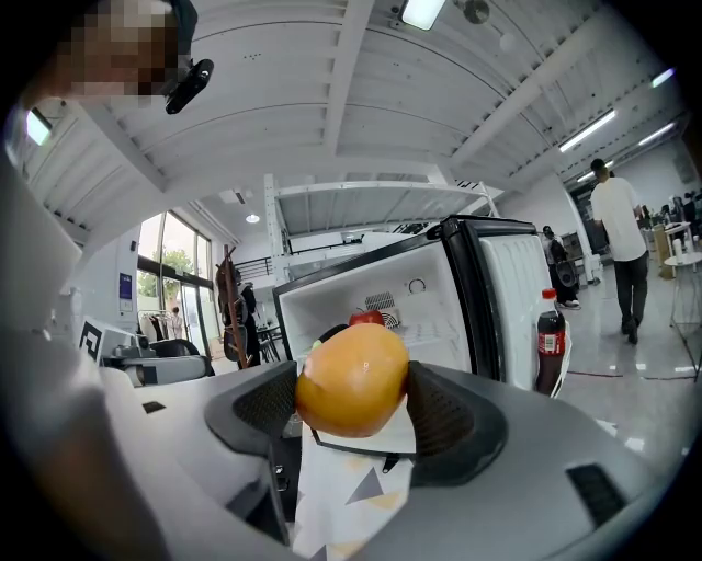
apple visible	Yes
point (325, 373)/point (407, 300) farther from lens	Point (407, 300)
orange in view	Yes
